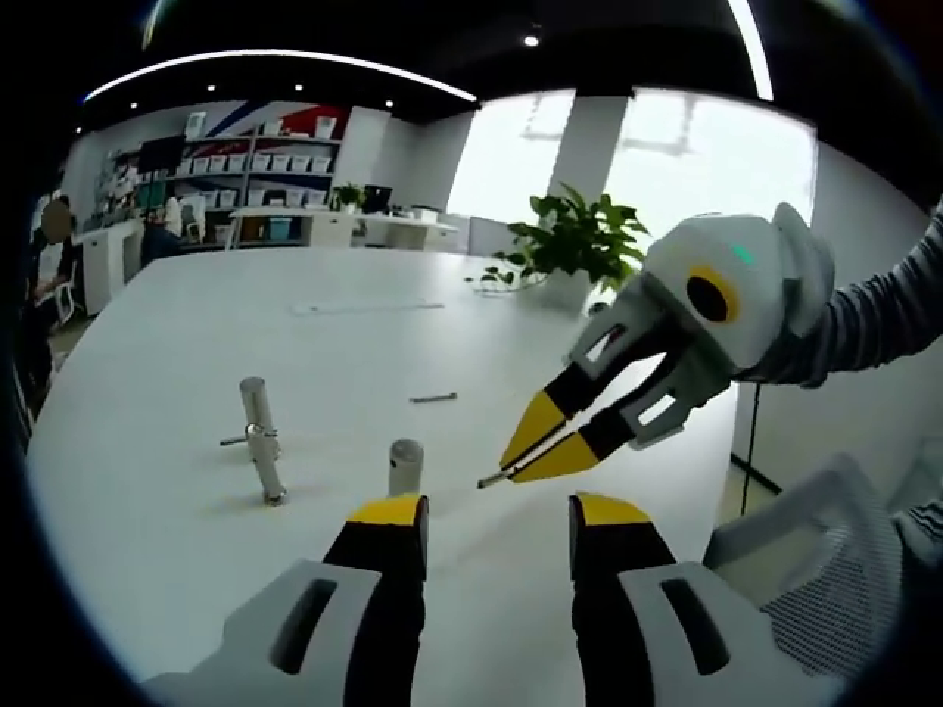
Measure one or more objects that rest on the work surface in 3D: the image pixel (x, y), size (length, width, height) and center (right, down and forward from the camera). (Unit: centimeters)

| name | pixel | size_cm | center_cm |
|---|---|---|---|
| silver metal cylinder | [261, 445] | [1.7, 0.7, 6.3] | [-12.9, 7.3, 15.6] |

